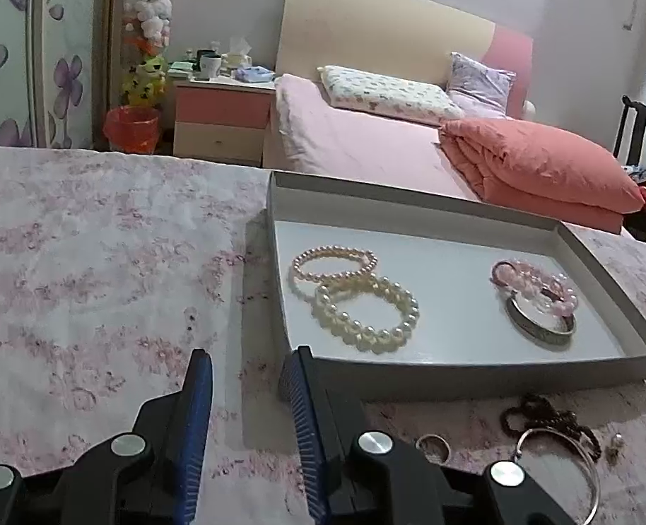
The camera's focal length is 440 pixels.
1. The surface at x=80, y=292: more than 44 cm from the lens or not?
No
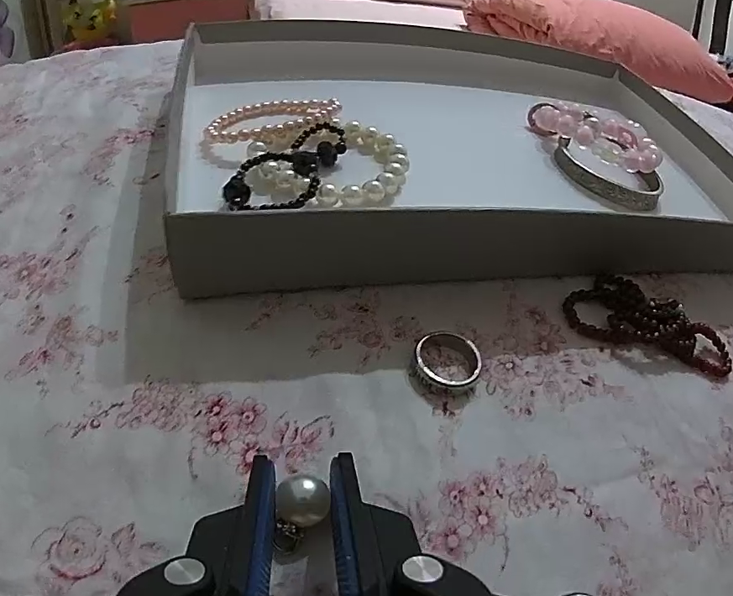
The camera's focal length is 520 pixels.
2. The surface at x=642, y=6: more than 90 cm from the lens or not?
Yes
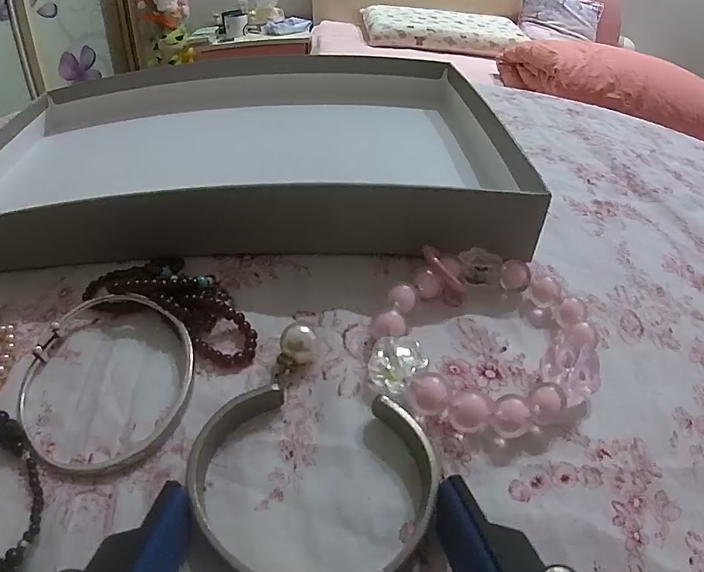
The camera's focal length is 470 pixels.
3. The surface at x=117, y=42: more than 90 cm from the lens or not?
Yes
